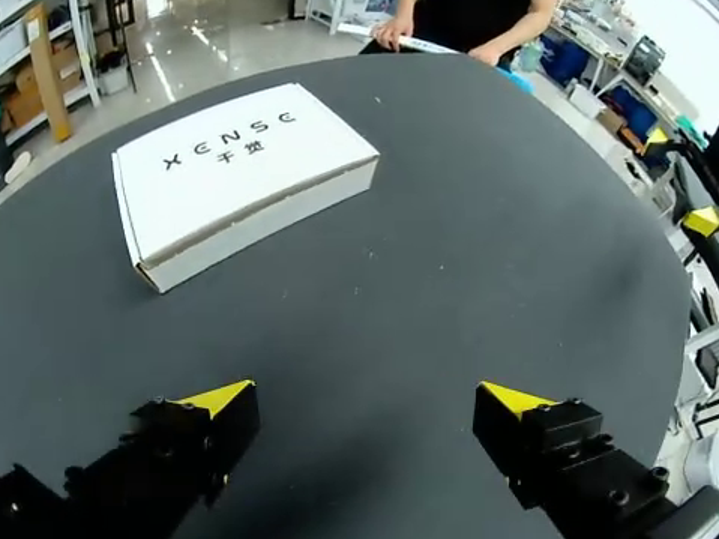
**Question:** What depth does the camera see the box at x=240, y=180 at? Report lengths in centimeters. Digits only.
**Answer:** 20.3

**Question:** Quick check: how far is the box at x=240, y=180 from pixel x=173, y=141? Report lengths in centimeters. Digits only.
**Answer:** 8.4

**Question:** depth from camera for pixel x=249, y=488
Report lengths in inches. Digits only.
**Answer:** 5.8

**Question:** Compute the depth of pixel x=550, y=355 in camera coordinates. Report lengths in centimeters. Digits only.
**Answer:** 22.4

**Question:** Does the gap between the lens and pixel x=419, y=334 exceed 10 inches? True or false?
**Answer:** False

